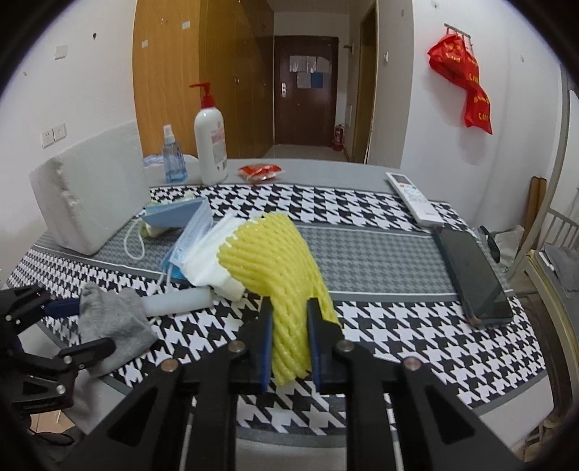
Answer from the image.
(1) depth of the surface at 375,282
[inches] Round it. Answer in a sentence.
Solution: Along the camera's viewing axis, the surface at 375,282 is 8 in out.
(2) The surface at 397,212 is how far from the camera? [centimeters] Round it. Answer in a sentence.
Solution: The estimated depth of the surface at 397,212 from the camera is 32 cm.
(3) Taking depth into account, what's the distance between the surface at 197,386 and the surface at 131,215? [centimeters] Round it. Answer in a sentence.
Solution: A straight line from the surface at 197,386 to the surface at 131,215 would be 36 cm long.
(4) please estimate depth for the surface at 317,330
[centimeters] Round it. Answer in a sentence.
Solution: The surface at 317,330 has a depth from the camera of 9 cm.
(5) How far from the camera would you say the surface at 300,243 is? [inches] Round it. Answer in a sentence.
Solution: In this image, the depth of the surface at 300,243 is roughly 6 in.
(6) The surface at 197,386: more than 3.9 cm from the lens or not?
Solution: yep
